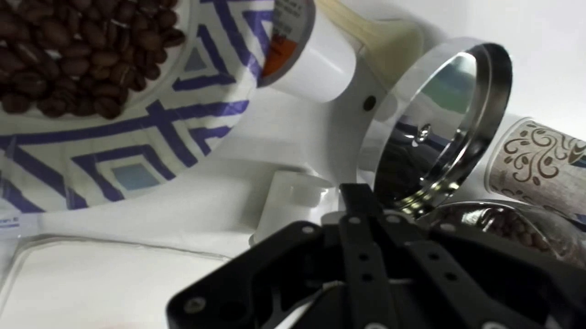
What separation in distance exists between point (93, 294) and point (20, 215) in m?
0.073

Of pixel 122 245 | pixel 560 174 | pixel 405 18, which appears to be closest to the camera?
pixel 122 245

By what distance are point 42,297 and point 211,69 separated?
0.140m

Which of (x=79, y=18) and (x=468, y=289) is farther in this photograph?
(x=79, y=18)

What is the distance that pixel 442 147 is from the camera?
0.249m

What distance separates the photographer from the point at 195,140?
0.139 metres

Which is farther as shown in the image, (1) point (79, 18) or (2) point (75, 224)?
(2) point (75, 224)

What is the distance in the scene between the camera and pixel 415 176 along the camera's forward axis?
25.3cm

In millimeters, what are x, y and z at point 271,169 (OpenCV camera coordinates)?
(-15, 2, 204)

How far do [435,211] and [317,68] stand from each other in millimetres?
187

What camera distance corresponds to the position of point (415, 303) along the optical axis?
88 millimetres

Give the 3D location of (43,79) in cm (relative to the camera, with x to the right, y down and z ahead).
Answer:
(-9.4, -3.3, 12.6)

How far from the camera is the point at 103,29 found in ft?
0.427

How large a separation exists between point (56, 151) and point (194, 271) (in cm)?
10.6

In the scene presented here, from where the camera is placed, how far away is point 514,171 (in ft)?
1.069

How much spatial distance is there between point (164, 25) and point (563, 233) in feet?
0.956

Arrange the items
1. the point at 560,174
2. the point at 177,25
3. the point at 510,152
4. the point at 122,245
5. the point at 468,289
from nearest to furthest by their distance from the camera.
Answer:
the point at 468,289 < the point at 177,25 < the point at 122,245 < the point at 560,174 < the point at 510,152

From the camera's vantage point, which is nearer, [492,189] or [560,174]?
[560,174]

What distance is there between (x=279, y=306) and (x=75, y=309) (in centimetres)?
13.2

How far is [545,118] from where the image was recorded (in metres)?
0.366

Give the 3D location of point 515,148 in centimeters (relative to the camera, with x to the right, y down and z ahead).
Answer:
(21.4, -1.8, 32.7)

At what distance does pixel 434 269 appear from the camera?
0.092 metres

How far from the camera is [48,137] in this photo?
131mm
